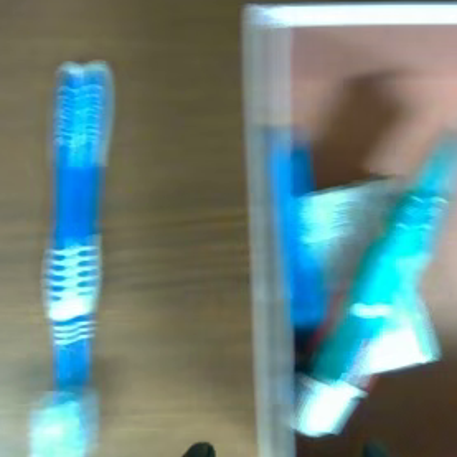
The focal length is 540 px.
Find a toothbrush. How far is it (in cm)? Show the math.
Location: (65, 418)
Endpoints: (46, 265), (100, 268)
Size in the image = √((100 − 46)² + (268 − 265)²) = 54 px
Physical size ≈ 2.5 cm
Depth = focal length × physical size ÷ size in the image = 540 × 2.5 ÷ 54 = 25.0 cm
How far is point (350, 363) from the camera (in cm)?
22.0
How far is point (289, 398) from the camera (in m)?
0.227
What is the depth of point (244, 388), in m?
0.274
